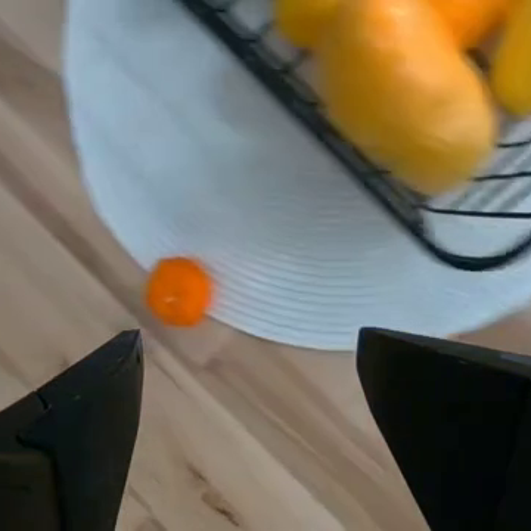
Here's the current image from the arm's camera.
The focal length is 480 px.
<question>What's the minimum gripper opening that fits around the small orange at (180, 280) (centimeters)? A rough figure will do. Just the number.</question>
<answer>4</answer>
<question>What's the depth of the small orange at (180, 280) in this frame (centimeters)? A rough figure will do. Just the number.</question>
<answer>29</answer>
